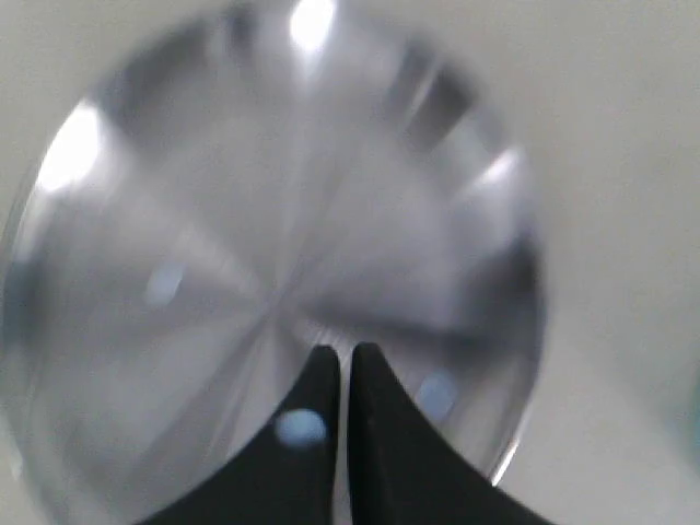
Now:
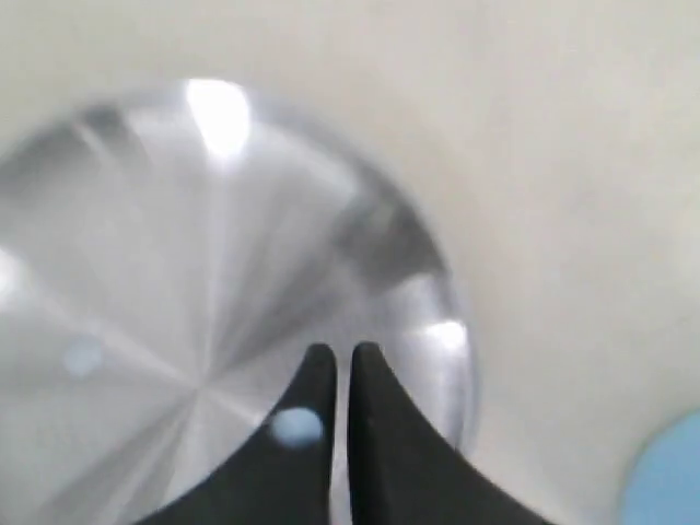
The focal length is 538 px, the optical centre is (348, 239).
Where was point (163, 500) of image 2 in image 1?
[249, 417]
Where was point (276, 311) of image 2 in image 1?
[343, 228]
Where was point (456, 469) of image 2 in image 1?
on the gripper
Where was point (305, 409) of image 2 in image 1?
on the gripper
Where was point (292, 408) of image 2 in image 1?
on the gripper
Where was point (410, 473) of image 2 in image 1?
on the gripper
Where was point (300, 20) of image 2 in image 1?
out of view
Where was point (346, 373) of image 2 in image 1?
on the gripper
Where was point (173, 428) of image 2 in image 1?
[254, 347]
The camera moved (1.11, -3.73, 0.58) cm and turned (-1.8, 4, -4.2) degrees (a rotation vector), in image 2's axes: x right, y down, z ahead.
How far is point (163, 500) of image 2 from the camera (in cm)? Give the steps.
In image 1: (249, 417)
Lens distortion: small
With the camera's turn undone = (249, 417) rotated by (1.8, -4, 4.2) degrees = (198, 392)
Parallax in y = 392 − 500 = -108 px
Pixels from centre = 392 − 239 = 153 px
Depth = (focal length × move down − pixels from centre × move ahead) ÷ parallax = (538 × (-3.73) − 153 × 0.58) ÷ (-108) = (-2006.74 − 88.74) ÷ (-108) = -2095.48 ÷ (-108) = 19.4 cm
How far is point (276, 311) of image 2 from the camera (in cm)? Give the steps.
In image 1: (343, 228)
Lens distortion: small
With the camera's turn undone = (343, 228) rotated by (1.8, -4, 4.2) degrees = (307, 209)
Parallax in y = 209 − 311 = -102 px
Pixels from centre = 209 − 239 = -30 px
Depth = (focal length × move down − pixels from centre × move ahead) ÷ parallax = (538 × (-3.73) − (-30) × 0.58) ÷ (-102) = (-2006.74 − (-17.4)) ÷ (-102) = -1989.34 ÷ (-102) = 19.5 cm
